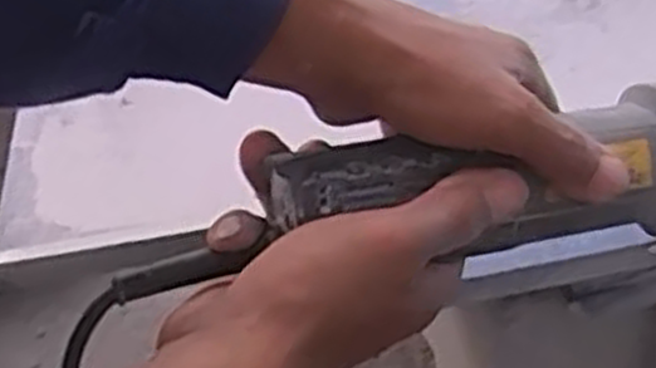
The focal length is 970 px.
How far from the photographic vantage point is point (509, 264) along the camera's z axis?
49.8 centimetres

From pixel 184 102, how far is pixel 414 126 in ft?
0.92

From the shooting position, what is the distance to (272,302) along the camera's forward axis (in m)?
0.36

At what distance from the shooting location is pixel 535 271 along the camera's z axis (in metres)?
0.50

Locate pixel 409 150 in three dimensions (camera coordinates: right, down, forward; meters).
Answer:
(0.034, -0.014, 0.409)

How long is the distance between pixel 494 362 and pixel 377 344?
0.19 metres

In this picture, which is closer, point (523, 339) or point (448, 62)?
point (448, 62)

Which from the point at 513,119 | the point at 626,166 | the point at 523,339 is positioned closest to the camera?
the point at 513,119

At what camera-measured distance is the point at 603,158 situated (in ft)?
1.34

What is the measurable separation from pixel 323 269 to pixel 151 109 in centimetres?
32.1

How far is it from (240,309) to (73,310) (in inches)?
21.89

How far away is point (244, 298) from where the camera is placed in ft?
1.20

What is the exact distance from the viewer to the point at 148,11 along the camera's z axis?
1.176ft

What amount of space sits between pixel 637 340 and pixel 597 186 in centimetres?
24.9

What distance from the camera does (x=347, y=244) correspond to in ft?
1.20

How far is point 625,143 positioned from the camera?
0.42 meters

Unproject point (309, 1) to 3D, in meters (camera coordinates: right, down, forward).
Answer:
(-0.007, -0.070, 0.375)

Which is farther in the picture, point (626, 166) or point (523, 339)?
point (523, 339)

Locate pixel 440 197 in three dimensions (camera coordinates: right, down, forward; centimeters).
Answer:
(4.5, 0.6, 38.9)

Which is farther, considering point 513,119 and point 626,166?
point 626,166

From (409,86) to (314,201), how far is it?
0.06m

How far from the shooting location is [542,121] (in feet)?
1.27

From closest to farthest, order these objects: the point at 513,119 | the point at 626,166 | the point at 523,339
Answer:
the point at 513,119, the point at 626,166, the point at 523,339
